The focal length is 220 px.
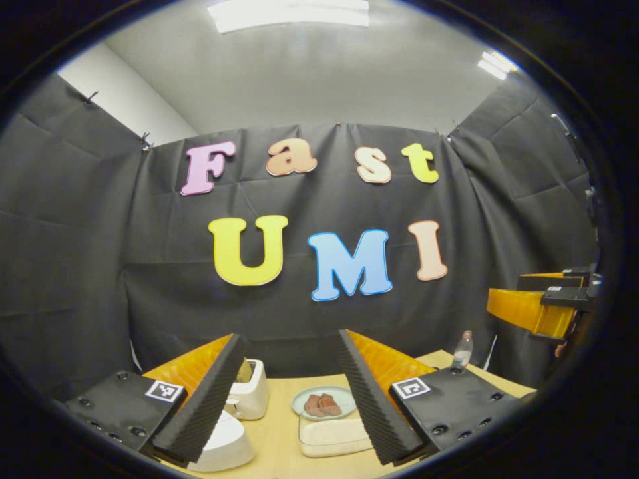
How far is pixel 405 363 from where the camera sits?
94 millimetres

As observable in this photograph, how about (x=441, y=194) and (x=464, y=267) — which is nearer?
(x=464, y=267)

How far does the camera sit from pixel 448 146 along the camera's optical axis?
3.155 ft

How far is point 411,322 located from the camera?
2.801ft

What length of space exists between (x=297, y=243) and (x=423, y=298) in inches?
25.88

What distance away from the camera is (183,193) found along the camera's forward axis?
88.8 cm

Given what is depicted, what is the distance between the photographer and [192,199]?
0.889m

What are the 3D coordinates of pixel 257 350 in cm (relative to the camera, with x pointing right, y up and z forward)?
(-25.4, -56.5, 79.3)

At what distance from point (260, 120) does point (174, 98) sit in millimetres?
1132

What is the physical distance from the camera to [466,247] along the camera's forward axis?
858 mm

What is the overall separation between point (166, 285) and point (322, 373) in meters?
0.874

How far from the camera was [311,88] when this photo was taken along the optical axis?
1.732 meters

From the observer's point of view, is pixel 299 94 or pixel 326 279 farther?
pixel 299 94

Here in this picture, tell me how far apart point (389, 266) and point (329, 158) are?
66.1 centimetres

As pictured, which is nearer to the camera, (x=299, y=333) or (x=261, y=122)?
(x=299, y=333)

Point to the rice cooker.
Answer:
(221, 446)

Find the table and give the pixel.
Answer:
[278,432]

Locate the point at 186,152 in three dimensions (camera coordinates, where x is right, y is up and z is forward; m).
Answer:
(-0.740, 0.581, 0.944)

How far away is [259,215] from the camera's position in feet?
3.002
